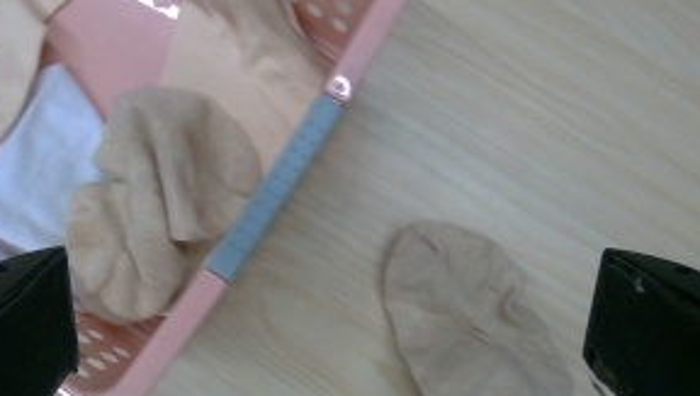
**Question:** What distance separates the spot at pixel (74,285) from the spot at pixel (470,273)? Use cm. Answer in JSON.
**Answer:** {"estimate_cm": 19.8}

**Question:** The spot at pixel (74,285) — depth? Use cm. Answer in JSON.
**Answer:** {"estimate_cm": 23.6}

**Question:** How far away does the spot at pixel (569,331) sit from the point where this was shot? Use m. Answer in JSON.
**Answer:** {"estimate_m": 0.283}

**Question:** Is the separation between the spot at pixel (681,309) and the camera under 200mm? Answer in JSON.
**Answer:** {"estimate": true}

